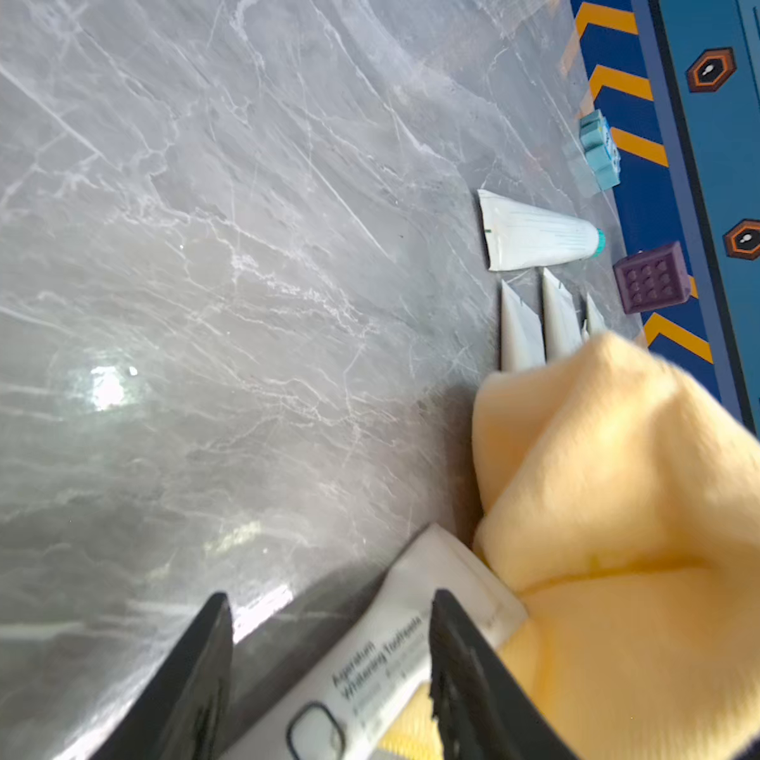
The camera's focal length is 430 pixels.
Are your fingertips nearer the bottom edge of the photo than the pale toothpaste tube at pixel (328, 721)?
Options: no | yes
no
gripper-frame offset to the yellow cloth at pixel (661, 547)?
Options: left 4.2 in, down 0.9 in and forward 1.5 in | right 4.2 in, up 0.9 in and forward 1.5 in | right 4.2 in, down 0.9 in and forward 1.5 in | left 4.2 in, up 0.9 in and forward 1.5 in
right 4.2 in, down 0.9 in and forward 1.5 in
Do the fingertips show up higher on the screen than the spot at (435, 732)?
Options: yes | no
yes
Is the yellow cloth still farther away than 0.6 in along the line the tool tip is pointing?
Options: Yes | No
Yes
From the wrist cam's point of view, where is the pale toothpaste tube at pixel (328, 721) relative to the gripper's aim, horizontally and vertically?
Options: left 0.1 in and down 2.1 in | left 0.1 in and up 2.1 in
left 0.1 in and down 2.1 in
